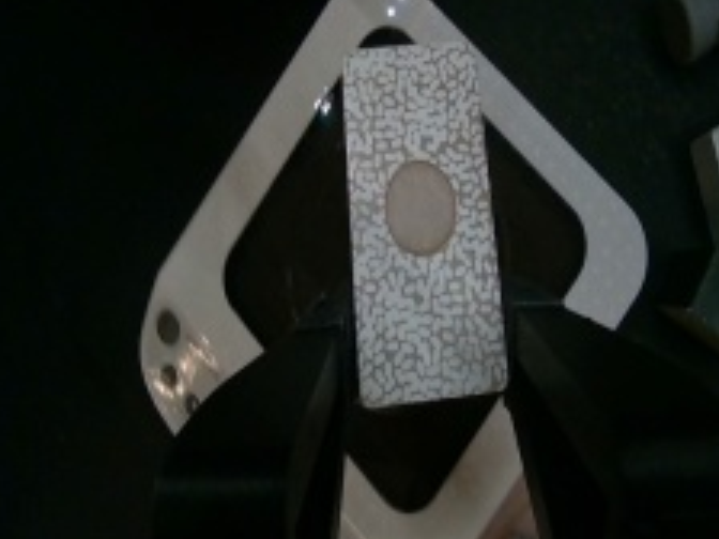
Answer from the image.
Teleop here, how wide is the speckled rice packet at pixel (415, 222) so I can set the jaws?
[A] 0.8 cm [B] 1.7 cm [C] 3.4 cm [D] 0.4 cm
C
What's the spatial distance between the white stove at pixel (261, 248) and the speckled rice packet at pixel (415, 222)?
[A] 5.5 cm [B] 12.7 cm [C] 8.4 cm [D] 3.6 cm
B
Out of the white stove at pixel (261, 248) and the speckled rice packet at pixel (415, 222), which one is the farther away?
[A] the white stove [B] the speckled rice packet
A
